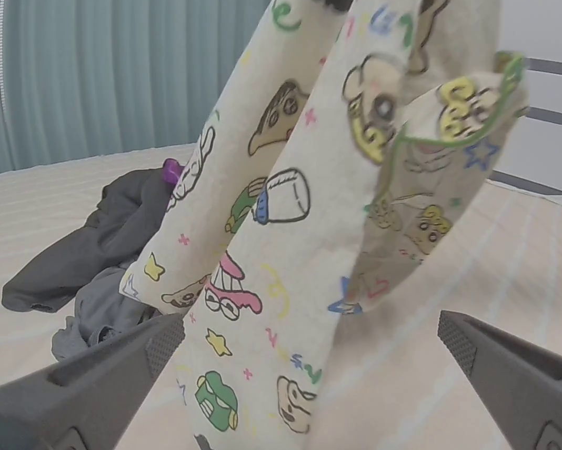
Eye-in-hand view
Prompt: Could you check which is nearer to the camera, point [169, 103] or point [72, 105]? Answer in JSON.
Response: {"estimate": "point [72, 105]"}

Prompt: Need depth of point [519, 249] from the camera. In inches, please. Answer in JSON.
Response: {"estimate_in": 17.2}

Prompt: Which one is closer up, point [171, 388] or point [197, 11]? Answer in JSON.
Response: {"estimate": "point [171, 388]"}

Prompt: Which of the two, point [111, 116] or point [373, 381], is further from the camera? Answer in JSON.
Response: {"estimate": "point [111, 116]"}

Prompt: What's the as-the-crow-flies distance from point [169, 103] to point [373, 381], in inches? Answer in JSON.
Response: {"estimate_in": 61.2}

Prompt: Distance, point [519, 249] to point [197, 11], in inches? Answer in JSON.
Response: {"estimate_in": 68.3}

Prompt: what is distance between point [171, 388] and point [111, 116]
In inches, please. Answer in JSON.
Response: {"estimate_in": 55.6}

